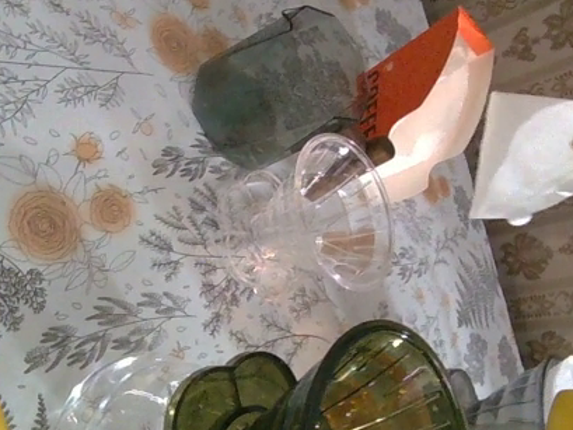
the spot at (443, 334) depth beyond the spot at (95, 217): 10.9 inches
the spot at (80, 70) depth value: 12.9 inches
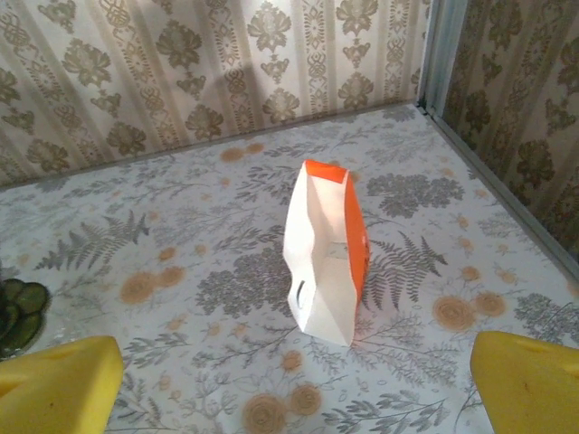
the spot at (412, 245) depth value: 17.0 inches
